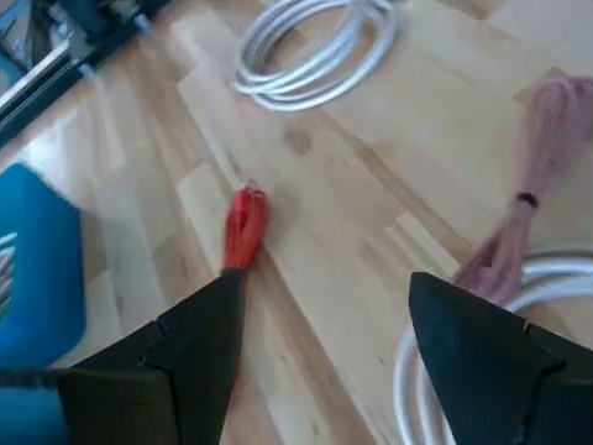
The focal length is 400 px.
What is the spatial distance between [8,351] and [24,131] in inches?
16.74

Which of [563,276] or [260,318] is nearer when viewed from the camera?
[563,276]

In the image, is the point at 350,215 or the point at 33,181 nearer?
the point at 350,215

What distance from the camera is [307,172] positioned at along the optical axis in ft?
0.966

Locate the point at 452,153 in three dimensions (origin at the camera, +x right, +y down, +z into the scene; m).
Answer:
(0.097, -0.042, 0.247)

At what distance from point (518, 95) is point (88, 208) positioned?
389 mm

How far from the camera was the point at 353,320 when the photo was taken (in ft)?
0.738

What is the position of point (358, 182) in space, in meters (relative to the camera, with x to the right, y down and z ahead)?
(0.042, -0.027, 0.269)

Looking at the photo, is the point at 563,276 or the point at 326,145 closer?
the point at 563,276

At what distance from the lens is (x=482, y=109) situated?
0.253 metres

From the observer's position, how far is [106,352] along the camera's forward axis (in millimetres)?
63

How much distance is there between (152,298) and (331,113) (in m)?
0.198

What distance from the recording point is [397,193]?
0.252 meters

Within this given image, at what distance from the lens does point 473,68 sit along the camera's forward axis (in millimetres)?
271

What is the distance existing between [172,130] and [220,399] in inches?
14.30

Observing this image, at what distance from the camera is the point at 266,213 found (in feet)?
0.937

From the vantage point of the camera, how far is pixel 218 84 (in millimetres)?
407

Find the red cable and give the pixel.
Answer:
[245,229]
